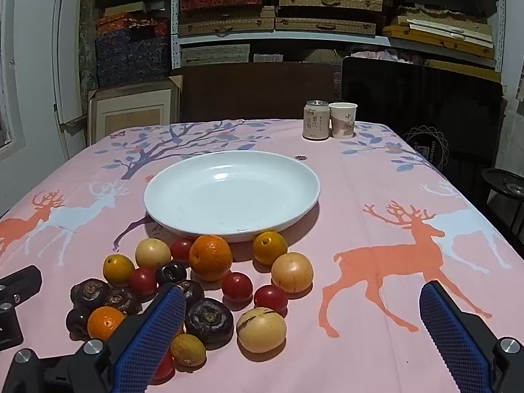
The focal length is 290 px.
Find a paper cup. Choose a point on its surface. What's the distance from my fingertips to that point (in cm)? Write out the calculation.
Where the fingertips would meet: pixel (306, 283), depth ≈ 12.9 cm
Paper cup: pixel (343, 111), depth ≈ 68.4 cm
Ahead = object depth − fingertip depth = 68.4 − 12.9 = 55.5 cm
Right of the fingertips ≈ 9.4 cm
Down from the fingertips ≈ -25.9 cm
Distance = √(ahead² + right² + down²) = √(55.5² + 9.4² + (-25.9)²) = 62.0 cm
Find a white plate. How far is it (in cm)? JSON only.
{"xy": [232, 195], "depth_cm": 44.0}
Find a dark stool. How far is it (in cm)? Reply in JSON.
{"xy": [509, 184], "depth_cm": 126.1}
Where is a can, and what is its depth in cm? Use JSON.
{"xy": [316, 115], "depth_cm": 67.8}
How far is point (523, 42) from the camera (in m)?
1.165
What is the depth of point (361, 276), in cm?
30.6
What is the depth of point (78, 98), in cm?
130.9
